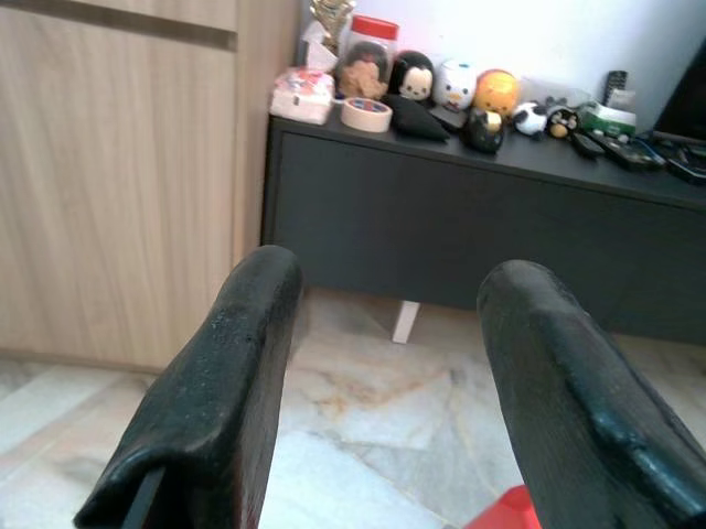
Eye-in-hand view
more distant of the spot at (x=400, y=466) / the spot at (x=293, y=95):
spot at (x=400, y=466)
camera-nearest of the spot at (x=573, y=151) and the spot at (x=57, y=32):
spot at (x=57, y=32)
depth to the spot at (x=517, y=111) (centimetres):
103.9
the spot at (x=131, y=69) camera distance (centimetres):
56.4
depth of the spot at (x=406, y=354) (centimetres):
117.8
